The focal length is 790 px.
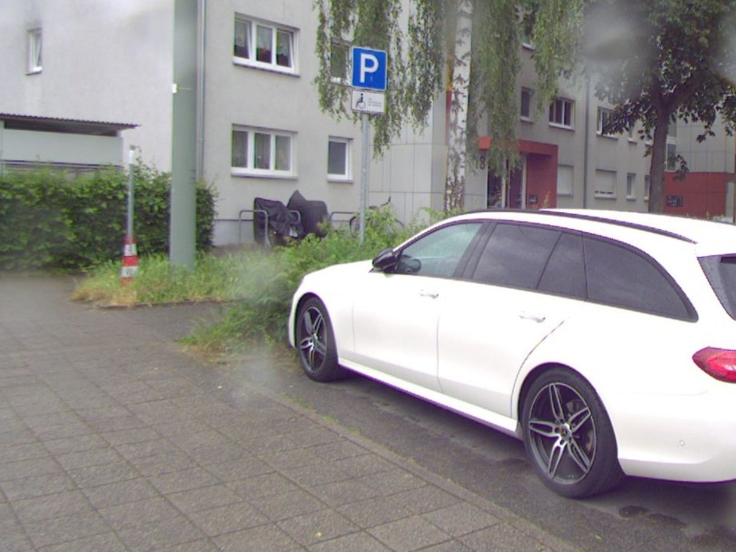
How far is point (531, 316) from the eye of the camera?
4.43 m

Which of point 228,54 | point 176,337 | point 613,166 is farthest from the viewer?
point 613,166

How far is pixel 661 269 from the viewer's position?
12.7ft

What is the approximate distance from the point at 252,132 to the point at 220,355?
1407 centimetres

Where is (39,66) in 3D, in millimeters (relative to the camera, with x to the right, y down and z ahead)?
(-9124, -5775, 24149)

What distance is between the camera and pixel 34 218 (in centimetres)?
1315

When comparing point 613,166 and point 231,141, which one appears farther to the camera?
point 613,166

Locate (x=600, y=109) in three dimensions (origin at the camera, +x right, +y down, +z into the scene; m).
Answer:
(10.34, -7.19, 33.92)

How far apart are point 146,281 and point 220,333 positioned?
315 centimetres

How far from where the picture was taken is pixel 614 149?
34.1m

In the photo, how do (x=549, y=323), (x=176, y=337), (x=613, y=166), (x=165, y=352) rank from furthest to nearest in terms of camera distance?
1. (x=613, y=166)
2. (x=176, y=337)
3. (x=165, y=352)
4. (x=549, y=323)

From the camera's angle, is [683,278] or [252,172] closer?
[683,278]

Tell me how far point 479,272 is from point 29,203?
9925 mm

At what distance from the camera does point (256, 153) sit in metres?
21.2

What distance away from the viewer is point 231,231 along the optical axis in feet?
66.3

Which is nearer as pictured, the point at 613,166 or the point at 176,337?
the point at 176,337

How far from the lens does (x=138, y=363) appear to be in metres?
6.99

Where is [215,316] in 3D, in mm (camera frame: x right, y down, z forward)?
(-1440, 374, 8135)

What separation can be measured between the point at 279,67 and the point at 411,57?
308 inches

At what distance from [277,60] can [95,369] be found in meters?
17.1

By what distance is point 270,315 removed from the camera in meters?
7.66

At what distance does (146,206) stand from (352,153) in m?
9.90

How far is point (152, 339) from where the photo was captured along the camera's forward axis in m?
8.02
